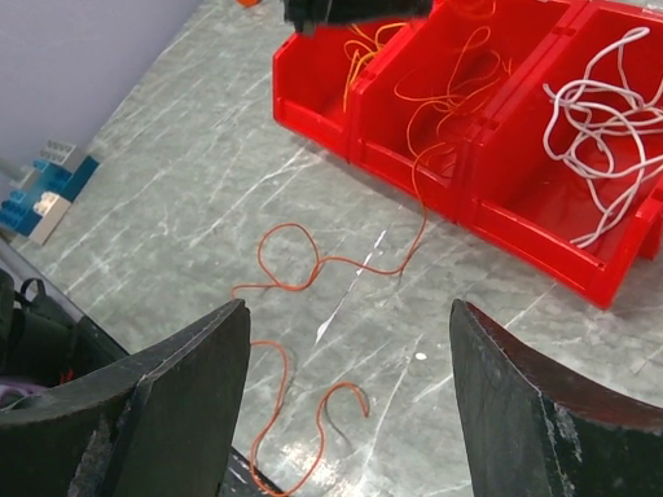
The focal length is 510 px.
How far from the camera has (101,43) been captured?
0.742 metres

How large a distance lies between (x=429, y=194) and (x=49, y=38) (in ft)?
1.956

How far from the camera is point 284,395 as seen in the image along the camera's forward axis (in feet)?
1.336

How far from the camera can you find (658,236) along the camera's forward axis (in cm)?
28.4

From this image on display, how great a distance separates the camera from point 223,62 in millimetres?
675

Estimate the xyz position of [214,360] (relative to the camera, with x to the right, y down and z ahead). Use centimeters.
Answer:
(-2.6, 2.5, 11.5)

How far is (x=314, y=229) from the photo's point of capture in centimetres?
47.1

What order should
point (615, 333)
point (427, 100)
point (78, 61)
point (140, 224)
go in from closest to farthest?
point (615, 333) → point (427, 100) → point (140, 224) → point (78, 61)

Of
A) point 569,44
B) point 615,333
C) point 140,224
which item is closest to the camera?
point 615,333

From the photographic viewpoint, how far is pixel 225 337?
0.124m

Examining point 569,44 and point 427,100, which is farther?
point 427,100

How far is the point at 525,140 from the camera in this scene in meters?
0.354

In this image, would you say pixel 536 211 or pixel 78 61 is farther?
pixel 78 61

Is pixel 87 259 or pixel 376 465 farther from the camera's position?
pixel 87 259

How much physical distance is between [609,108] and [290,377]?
31.1cm

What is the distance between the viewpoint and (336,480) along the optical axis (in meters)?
0.356

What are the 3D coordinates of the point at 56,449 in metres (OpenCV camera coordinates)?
(-0.031, 0.023, 0.060)

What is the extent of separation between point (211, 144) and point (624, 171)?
17.31 inches

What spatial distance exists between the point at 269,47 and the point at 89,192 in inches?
11.72

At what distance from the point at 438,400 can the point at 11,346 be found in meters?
0.382

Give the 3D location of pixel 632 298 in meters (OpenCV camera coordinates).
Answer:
(0.197, 0.033, 0.318)

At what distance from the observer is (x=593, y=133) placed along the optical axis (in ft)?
1.191

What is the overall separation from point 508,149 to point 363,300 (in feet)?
0.531
